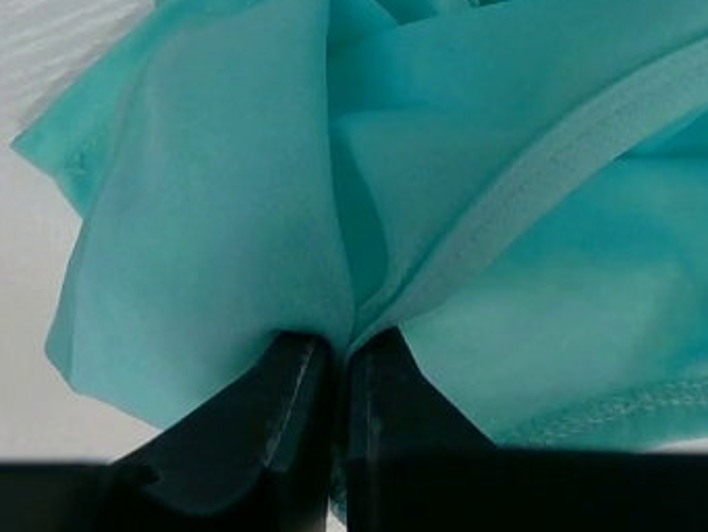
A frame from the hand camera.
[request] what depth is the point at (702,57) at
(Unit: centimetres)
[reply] 16.5 centimetres.
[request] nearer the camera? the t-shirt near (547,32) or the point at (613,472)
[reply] The point at (613,472).
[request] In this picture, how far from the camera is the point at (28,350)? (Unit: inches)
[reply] 10.9 inches.
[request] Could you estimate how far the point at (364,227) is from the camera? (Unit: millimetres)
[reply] 147 millimetres.
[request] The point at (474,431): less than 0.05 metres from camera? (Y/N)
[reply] N.
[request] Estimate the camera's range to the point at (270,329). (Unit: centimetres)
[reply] 13.1 centimetres.
